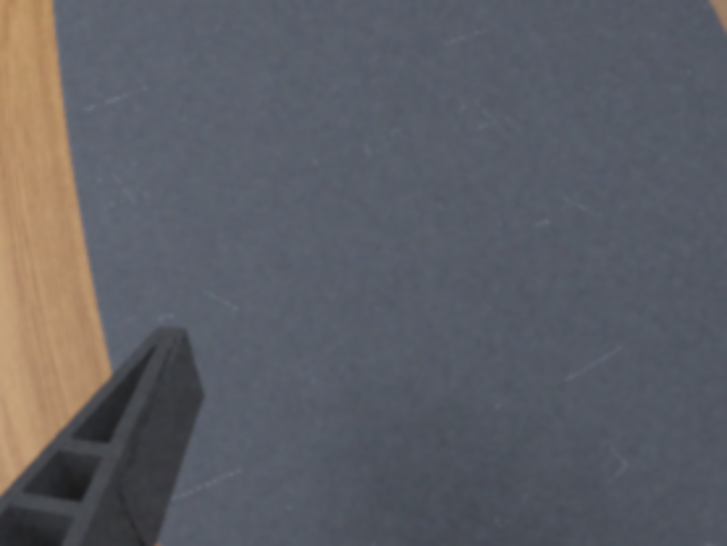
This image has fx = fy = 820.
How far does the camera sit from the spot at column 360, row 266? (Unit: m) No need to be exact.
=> 0.16 metres
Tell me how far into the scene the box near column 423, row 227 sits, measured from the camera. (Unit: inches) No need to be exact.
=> 7 inches
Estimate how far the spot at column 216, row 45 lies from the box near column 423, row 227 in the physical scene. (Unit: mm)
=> 60 millimetres
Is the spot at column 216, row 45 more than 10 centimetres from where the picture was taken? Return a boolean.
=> true
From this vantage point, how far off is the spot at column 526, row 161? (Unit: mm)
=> 175 millimetres
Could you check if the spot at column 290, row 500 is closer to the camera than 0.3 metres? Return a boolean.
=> true
